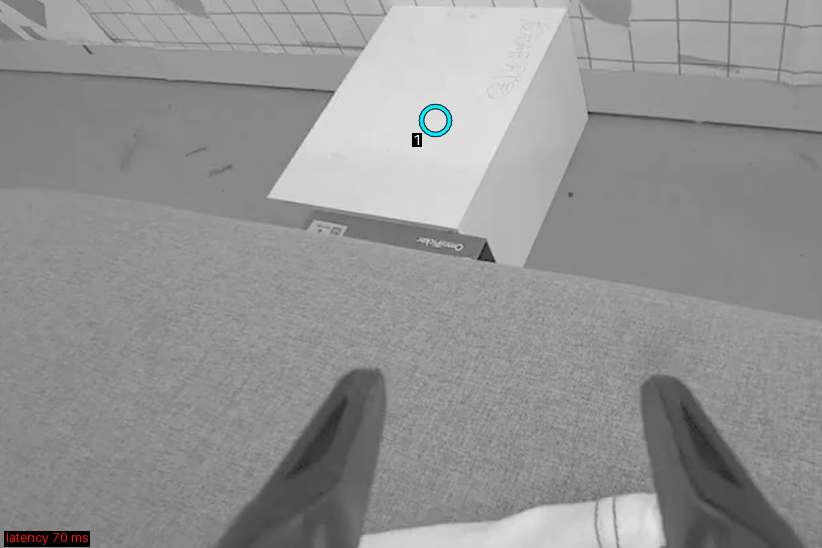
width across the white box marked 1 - 266 mm
